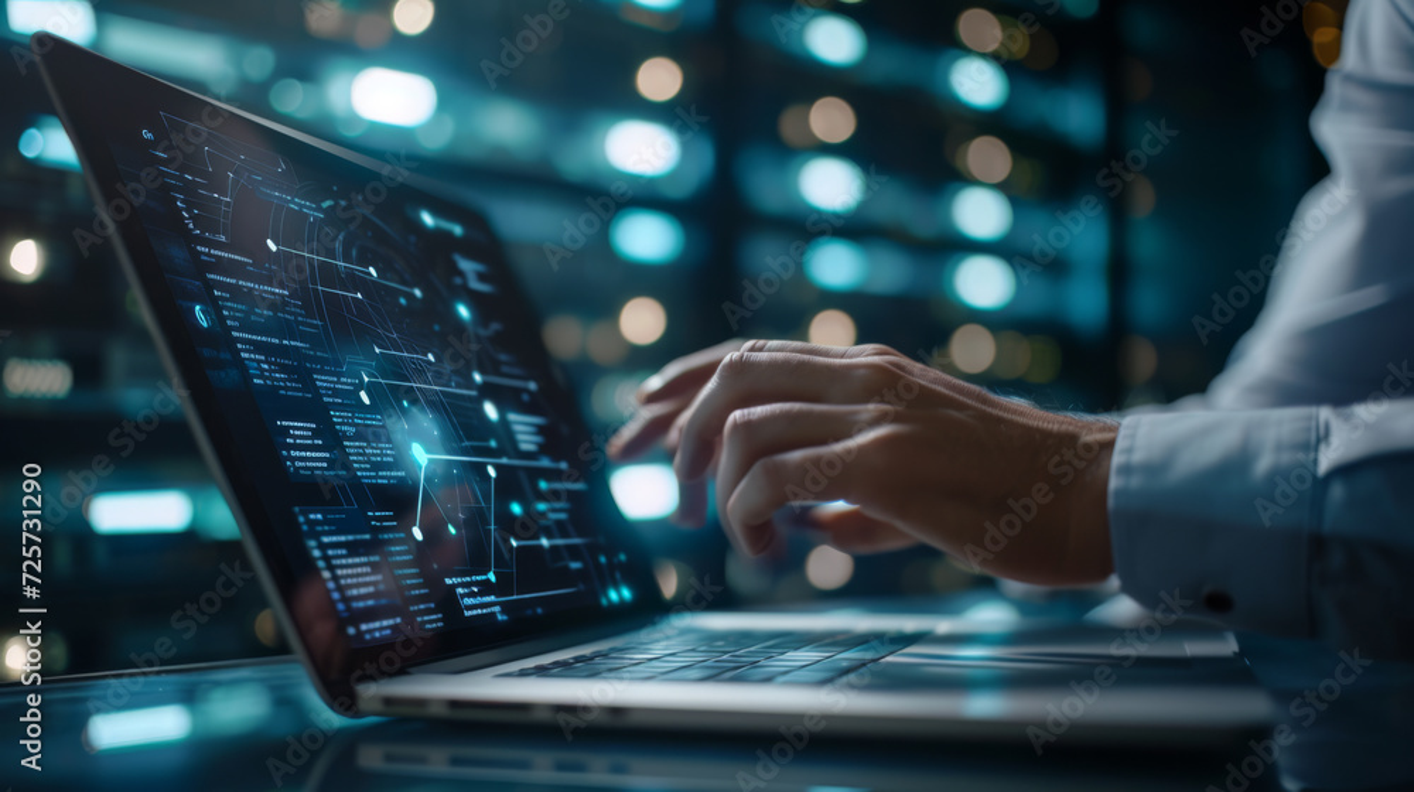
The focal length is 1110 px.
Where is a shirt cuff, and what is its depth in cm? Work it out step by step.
Position in the image: (1219, 515)
Edge pixels: (1171, 413), (1273, 631)
Size in the image = sqrt((1273 - 1171)^2 + (631 - 413)^2) = 241 px
True size ≈ 7.0 cm
Distance from the camera = focal length * true size / size in the image = 1110 * 7.0 / 241 = 32.2 cm
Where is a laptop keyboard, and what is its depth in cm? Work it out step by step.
Position in the image: (730, 656)
Edge pixels: (501, 673), (921, 635)
Size in the image = sqrt((921 - 501)^2 + (673 - 635)^2) = 422 px
True size ≈ 11.4 cm
Distance from the camera = focal length * true size / size in the image = 1110 * 11.4 / 422 = 30.0 cm
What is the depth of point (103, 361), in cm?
43.3
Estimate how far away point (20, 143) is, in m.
0.401
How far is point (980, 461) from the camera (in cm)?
33.3
